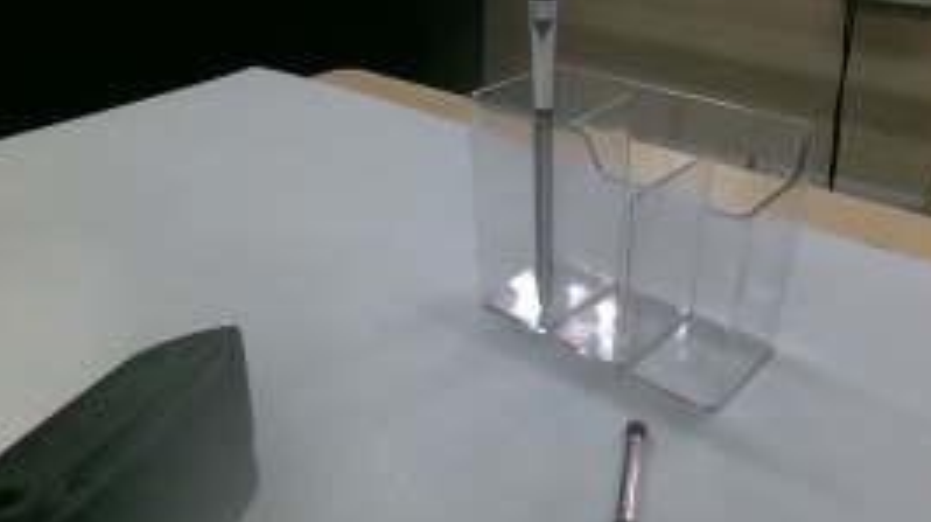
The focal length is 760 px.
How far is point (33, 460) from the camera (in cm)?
6.2
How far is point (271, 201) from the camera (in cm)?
45.5
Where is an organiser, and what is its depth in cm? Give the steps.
Location: (586, 268)
Edges: (475, 198), (788, 272)
Span in the image = sqrt((788 - 475)^2 + (272 - 198)^2) = 322 px
Physical span: about 13.2 cm
Depth = focal length * physical span / span in the image = 760 * 13.2 / 322 = 31.2 cm
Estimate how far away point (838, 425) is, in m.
0.288
